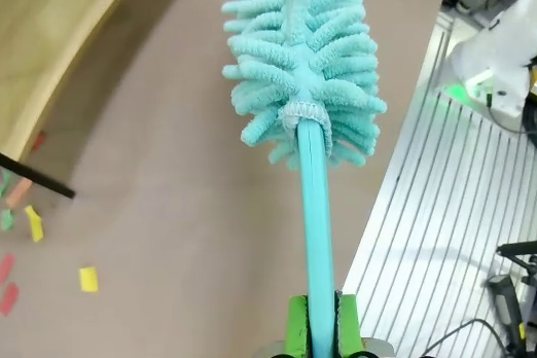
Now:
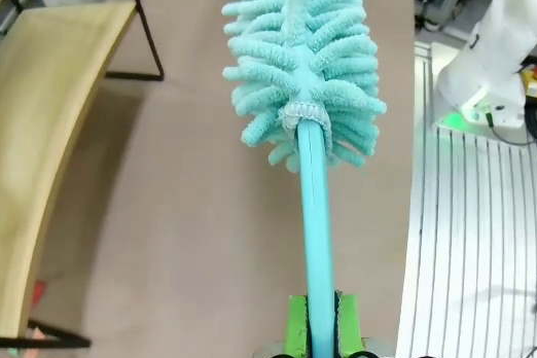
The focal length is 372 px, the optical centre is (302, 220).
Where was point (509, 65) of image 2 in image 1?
[520, 56]
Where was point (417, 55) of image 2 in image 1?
[438, 23]
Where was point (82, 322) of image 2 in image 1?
[71, 174]
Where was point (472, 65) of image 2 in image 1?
[486, 46]
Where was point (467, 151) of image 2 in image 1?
[460, 122]
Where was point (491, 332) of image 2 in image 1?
[438, 290]
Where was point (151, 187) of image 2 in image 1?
[167, 68]
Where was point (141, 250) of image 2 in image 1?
[143, 120]
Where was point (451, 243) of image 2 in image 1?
[422, 197]
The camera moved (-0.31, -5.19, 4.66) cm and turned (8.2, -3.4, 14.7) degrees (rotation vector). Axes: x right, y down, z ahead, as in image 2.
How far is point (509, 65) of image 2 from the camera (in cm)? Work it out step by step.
Match in image 1: (520, 56)
Lens distortion: too large to triangulate
Depth ≈ 57.5 cm
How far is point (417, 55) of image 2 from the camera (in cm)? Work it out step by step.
Match in image 1: (438, 23)
Lens distortion: too large to triangulate
Depth ≈ 77.7 cm
